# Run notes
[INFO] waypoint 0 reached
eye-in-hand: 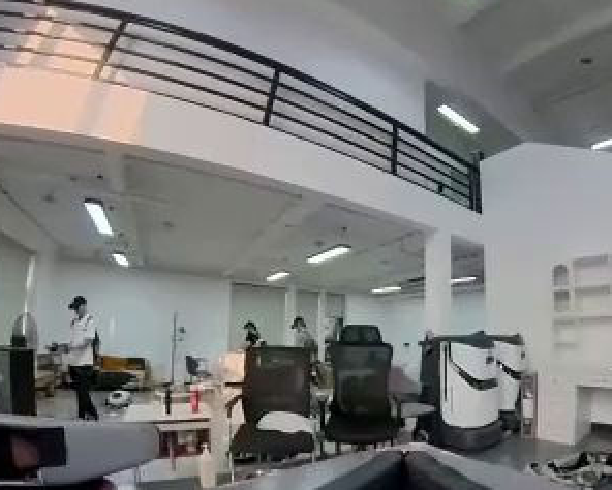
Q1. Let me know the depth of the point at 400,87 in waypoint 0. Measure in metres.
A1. 4.31

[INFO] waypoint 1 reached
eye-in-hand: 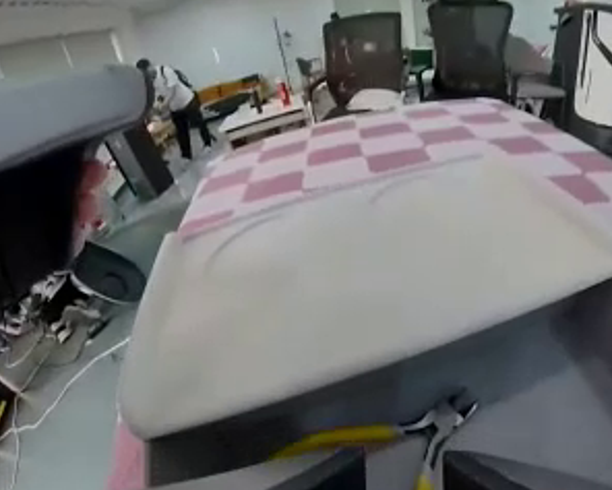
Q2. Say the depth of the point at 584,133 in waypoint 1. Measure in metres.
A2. 1.79

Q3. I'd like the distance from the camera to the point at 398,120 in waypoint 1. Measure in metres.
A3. 0.55

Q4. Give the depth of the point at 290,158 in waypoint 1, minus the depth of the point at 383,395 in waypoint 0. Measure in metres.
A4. -1.81

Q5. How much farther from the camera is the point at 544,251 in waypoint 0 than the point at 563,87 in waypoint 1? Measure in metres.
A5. 1.19

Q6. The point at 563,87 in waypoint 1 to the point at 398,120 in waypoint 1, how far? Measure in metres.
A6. 2.35

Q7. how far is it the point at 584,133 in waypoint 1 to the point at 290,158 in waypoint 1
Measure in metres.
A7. 2.52

